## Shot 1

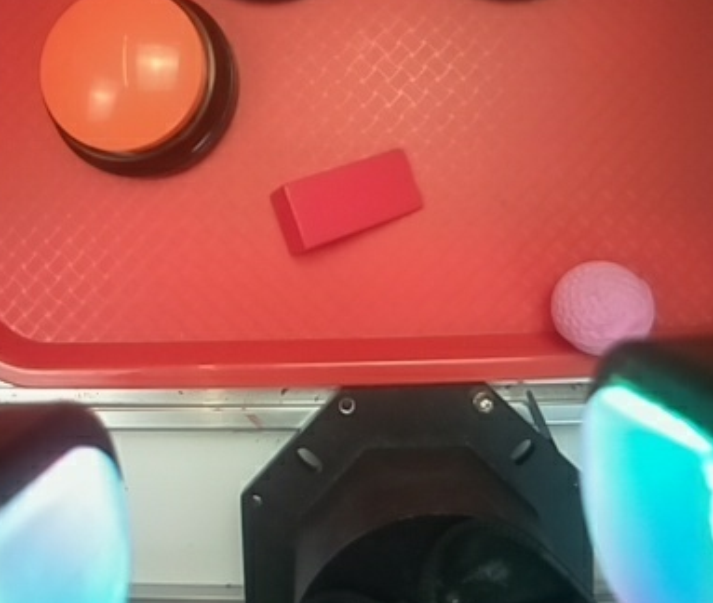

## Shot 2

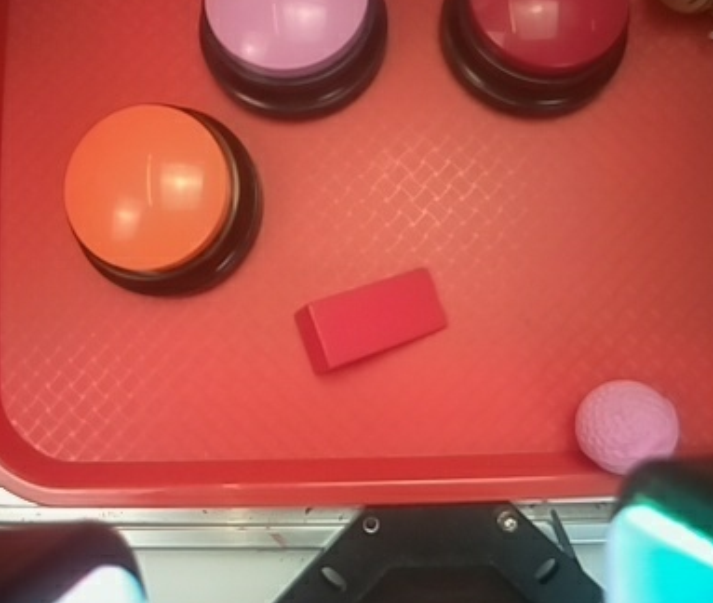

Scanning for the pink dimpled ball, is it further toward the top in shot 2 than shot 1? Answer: no
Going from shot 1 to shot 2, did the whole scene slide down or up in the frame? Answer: down
